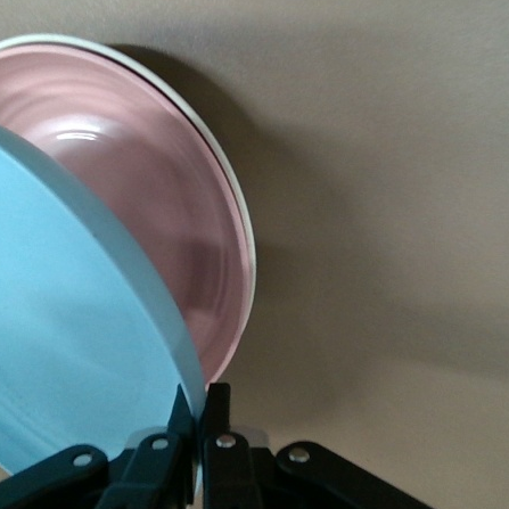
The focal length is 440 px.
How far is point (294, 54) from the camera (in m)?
0.184
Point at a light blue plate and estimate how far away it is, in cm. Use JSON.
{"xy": [15, 288], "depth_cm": 18.2}
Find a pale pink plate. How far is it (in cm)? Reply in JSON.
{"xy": [152, 186], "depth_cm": 21.2}
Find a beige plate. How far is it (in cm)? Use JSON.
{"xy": [247, 237], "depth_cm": 19.4}
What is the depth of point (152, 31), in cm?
20.0
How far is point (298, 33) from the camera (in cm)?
18.0
